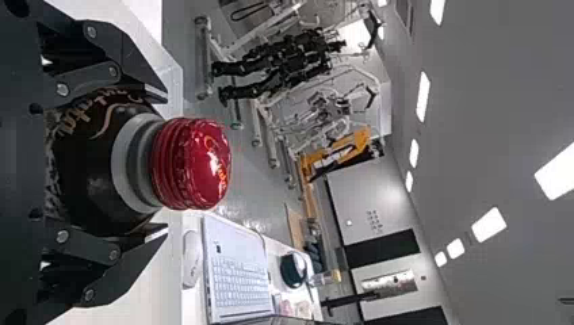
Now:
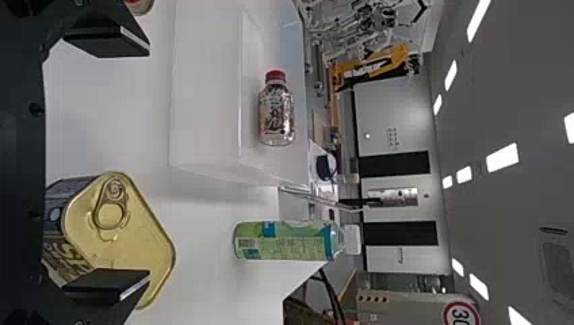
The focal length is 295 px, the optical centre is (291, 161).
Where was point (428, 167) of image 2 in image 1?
[417, 245]
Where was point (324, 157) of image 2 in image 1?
[289, 257]
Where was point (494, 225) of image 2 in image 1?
[506, 302]
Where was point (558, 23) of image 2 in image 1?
[493, 94]
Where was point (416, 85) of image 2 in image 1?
[384, 166]
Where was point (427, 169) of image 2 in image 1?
[416, 249]
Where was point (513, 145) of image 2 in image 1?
[495, 209]
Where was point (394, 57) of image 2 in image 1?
[357, 142]
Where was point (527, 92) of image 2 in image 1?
[489, 156]
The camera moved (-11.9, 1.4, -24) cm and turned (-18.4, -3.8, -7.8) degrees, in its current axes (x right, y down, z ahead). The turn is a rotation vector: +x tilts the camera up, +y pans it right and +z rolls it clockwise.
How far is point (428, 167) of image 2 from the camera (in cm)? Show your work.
Match in image 1: (417, 245)
Lens distortion: small
Without the rotation = (417, 245) rotated by (18.4, 3.8, 7.8) degrees = (428, 167)
Parallax in x = 428 − 428 = 0 px, too small to triangulate
Depth by eye ≈ 758.7 cm
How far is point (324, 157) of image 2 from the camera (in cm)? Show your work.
Match in image 1: (289, 257)
Lens distortion: small
Without the rotation = (289, 257) rotated by (18.4, 3.8, 7.8) degrees = (302, 160)
Parallax in x = 302 − 324 = -22 px
Pixels from centre = 302 − 291 = 11 px
Depth = (focal length × move right − pixels from centre × move ahead) / parallax = (295 × (-11.9) − 11 × (-24)) / (-22) = (-3510.5 − (-264)) / (-22) = -3246.5 / (-22) = 147.6 cm
